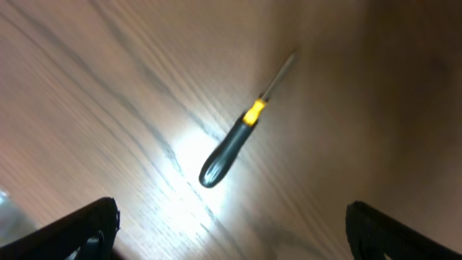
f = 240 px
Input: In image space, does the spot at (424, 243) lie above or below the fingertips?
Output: below
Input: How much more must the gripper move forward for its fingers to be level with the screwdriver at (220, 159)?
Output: about 0.117 m
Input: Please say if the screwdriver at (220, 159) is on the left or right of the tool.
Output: left
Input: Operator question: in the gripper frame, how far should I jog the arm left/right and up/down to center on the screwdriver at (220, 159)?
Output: 0.011 m left, 0.051 m down
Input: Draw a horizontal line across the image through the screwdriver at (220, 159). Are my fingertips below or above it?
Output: below
